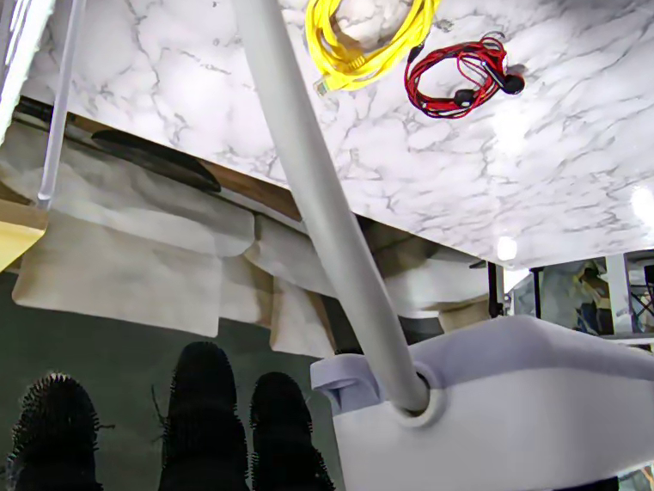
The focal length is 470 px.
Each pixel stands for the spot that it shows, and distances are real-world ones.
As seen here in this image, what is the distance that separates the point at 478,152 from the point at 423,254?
93.7 centimetres

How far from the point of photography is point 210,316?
2.571 feet

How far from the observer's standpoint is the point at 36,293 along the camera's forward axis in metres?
0.607

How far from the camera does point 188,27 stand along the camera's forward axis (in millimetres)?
320

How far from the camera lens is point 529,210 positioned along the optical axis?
62.1 cm

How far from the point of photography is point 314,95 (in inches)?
15.47

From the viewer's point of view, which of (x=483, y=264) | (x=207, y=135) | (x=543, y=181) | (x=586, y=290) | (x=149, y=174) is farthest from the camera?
(x=586, y=290)

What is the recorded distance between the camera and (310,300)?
98.5 cm

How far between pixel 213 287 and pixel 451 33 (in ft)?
1.970

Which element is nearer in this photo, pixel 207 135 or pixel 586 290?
pixel 207 135

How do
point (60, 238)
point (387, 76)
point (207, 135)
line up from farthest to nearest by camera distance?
1. point (60, 238)
2. point (207, 135)
3. point (387, 76)

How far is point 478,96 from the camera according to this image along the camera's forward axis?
0.376 meters

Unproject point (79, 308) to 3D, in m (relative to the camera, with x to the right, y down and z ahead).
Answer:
(-0.348, 0.088, 0.639)

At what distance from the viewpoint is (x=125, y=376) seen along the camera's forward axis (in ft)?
2.132

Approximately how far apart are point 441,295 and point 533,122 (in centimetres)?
99.5

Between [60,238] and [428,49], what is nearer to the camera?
[428,49]

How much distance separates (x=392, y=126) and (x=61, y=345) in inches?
20.05

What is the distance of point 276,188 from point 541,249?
526mm

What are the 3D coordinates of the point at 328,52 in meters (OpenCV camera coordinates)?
(0.001, -0.126, 0.318)

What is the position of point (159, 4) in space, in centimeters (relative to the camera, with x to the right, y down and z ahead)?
(-10.6, -15.2, 30.0)

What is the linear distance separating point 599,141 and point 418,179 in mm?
175

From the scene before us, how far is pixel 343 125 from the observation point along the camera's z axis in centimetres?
43.6
